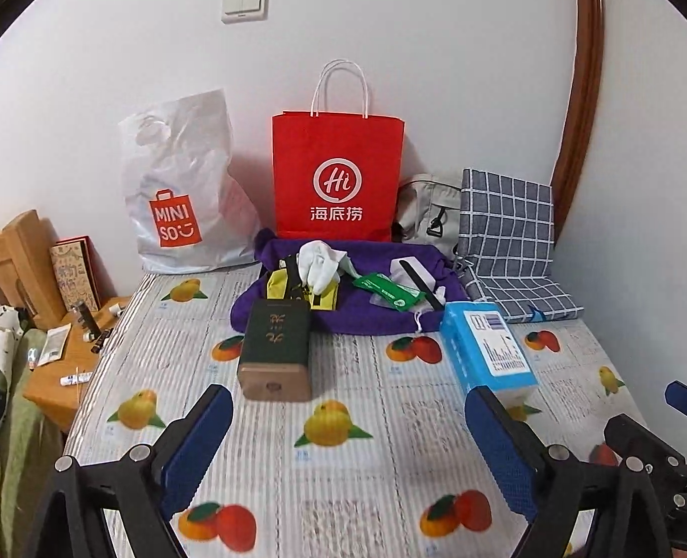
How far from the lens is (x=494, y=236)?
548mm

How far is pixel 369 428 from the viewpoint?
1.060 ft

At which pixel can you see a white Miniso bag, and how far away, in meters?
(184, 192), 0.419 meters

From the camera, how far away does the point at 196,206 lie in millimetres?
436

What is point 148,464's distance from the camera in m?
0.06

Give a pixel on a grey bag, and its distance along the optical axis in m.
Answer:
[427,209], 0.598 m

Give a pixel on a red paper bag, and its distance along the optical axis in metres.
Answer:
[337,174], 0.525 metres

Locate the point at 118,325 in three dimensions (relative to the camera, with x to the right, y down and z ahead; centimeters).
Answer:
(-38.3, 7.0, 41.5)

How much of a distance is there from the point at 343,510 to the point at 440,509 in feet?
0.33

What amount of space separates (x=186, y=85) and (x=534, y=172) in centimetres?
85.4

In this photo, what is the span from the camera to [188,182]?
0.41 metres

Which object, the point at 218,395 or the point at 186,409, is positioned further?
the point at 186,409

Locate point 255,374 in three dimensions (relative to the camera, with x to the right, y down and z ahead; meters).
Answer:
(-0.096, 0.102, 0.312)

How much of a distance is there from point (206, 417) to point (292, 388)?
257 millimetres

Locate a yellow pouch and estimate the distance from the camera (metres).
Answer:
(279, 289), 0.465 metres

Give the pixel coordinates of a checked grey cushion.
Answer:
(509, 237)

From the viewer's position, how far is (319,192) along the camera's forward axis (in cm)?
54.2

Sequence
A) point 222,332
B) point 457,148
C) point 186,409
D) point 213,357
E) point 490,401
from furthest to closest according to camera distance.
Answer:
point 457,148 > point 222,332 > point 213,357 > point 186,409 > point 490,401

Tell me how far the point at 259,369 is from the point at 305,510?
15.8 cm

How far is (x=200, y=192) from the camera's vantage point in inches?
16.86

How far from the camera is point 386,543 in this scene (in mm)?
211

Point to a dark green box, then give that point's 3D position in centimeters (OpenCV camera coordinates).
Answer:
(277, 349), at (-7.5, 7.9, 33.3)

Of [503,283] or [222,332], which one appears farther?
[503,283]
